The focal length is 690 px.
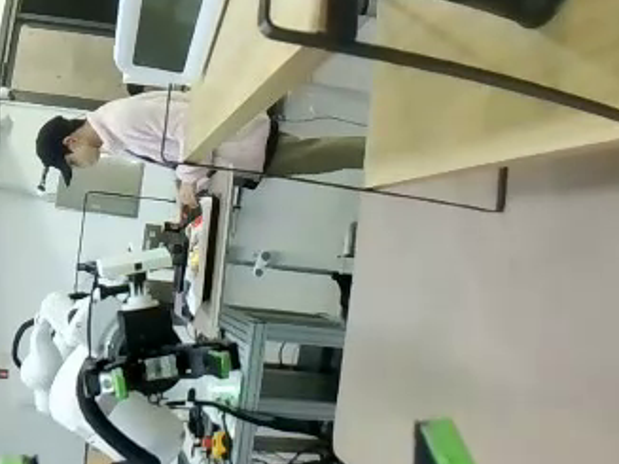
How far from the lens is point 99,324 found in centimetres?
69.5

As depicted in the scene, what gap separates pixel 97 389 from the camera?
26.65 inches

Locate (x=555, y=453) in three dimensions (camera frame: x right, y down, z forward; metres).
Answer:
(0.226, 0.195, 0.567)

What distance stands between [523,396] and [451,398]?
141mm

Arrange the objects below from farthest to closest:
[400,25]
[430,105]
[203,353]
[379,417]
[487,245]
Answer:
[379,417], [487,245], [203,353], [400,25], [430,105]

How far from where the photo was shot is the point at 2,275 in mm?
5433

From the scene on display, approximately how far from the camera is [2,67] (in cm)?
530.1

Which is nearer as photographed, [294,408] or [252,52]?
[252,52]

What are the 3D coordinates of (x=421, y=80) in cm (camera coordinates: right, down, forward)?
(9.6, -12.6, 56.1)

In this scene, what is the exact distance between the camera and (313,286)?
3326 millimetres

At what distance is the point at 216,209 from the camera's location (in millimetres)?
2430

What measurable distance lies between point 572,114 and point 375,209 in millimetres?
698

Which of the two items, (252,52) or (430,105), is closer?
(252,52)

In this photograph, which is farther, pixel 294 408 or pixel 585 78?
pixel 294 408

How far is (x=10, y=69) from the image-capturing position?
18.002ft

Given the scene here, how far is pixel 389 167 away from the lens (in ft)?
2.00

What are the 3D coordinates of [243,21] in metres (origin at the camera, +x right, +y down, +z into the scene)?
(-0.036, -0.121, 0.378)

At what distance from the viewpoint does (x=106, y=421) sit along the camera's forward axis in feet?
2.31

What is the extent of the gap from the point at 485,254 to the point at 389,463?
33.3 cm

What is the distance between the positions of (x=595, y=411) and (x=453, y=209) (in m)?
0.34

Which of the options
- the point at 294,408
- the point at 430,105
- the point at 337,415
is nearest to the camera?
the point at 430,105

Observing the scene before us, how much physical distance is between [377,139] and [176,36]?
0.24 metres

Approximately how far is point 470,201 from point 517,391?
23.3 cm
